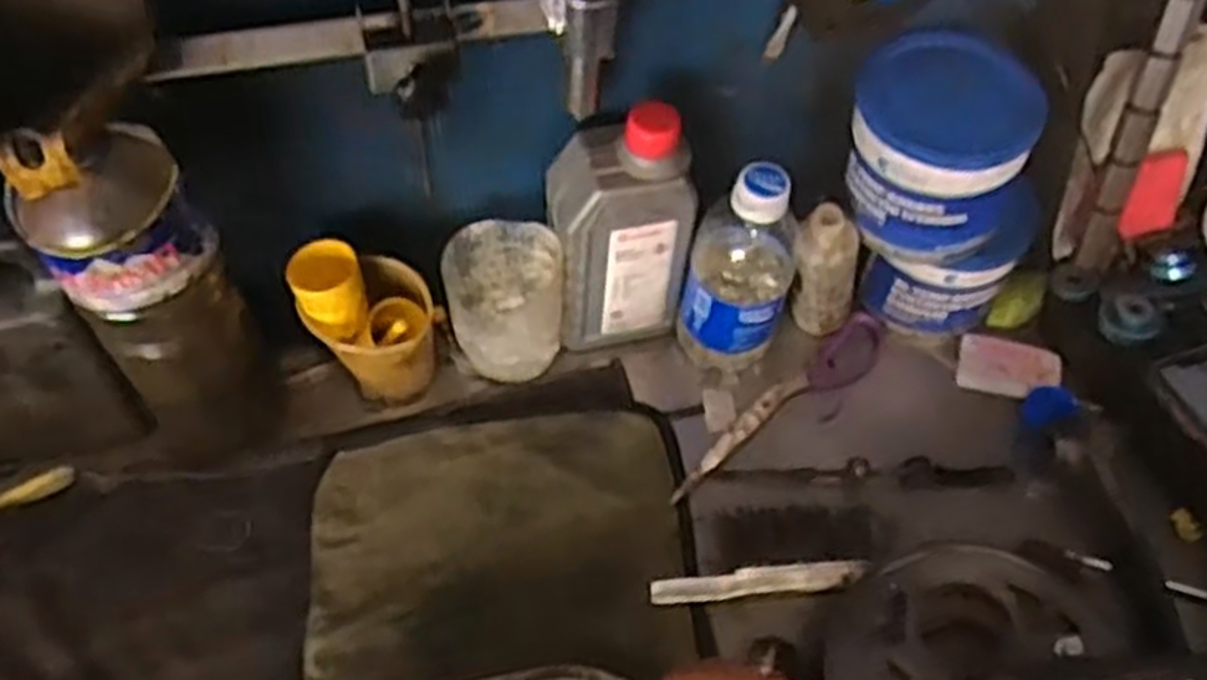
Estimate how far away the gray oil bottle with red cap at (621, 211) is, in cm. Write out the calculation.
Endpoints: (632, 105), (660, 334)
True size ≈ 14.1 cm
Size in pixels = sqrt((660 - 632)^2 + (334 - 105)^2) = 231 px
Focal length ≈ 1060 px
Distance from the camera = focal length * true size / size in pixels = 1060 * 14.1 / 231 = 64.7 cm
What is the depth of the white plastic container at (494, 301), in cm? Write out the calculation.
Endpoints: (500, 219), (500, 382)
True size ≈ 10.2 cm
Size in pixels = 382 - 219 = 163 px
Distance from the camera = focal length * true size / size in pixels = 1060 * 10.2 / 163 = 66.3 cm
